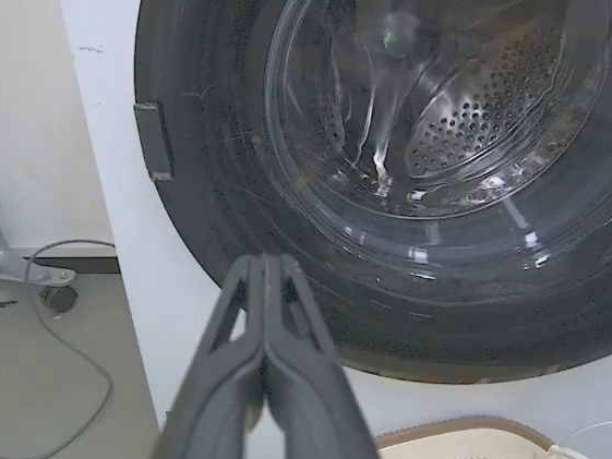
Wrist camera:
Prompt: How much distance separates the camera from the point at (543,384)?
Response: ~0.542 metres.

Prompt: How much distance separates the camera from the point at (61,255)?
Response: ~1.154 metres.

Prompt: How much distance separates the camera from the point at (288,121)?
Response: ~0.460 metres.

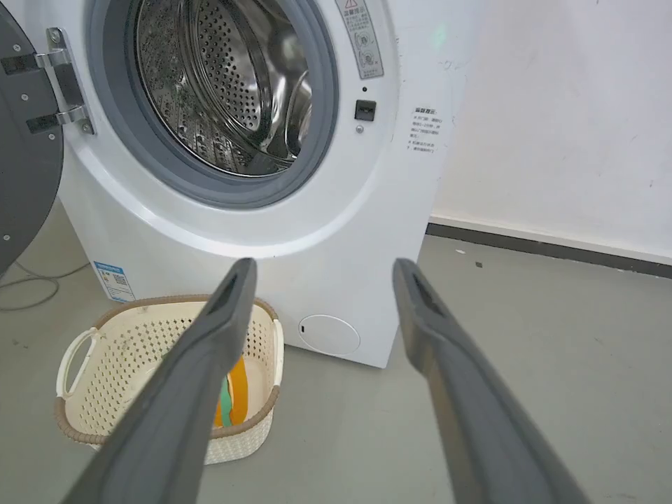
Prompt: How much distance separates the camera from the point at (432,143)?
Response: ~0.377 metres.

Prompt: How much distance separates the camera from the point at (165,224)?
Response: ~0.559 metres.

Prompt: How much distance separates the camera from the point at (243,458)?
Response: ~0.533 metres.

